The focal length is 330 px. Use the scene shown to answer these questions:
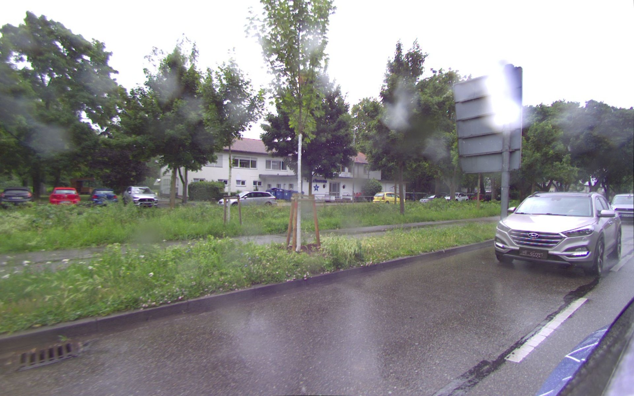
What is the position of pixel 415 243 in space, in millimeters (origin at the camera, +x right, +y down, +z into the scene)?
(2680, 1230, 8509)

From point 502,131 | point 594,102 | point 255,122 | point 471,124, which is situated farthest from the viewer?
point 594,102

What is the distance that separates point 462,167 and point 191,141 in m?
14.4

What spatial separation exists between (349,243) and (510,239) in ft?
11.3

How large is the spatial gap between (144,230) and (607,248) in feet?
36.6

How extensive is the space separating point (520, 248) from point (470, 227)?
5.37 m

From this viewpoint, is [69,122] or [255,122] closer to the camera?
[255,122]

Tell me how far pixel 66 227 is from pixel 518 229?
11298 mm

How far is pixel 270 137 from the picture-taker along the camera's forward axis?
2223 cm

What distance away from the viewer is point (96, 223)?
32.7 feet

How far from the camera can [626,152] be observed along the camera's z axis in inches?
1469

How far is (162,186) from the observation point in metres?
47.7

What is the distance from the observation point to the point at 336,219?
45.2 feet

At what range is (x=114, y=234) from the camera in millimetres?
8896

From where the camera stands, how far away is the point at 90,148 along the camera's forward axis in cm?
2968

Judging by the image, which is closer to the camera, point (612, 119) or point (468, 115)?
point (468, 115)

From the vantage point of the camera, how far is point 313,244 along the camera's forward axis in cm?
747

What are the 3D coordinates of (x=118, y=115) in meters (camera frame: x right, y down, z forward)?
(-9.82, -3.83, 16.57)

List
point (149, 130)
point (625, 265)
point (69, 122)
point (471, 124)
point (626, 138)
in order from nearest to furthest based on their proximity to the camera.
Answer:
point (625, 265)
point (471, 124)
point (149, 130)
point (69, 122)
point (626, 138)

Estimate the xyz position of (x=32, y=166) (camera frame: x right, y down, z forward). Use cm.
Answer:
(-2511, -238, 2932)

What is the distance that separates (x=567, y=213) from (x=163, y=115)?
16.3 metres

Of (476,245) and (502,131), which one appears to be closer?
(476,245)

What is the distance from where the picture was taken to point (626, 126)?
136 feet
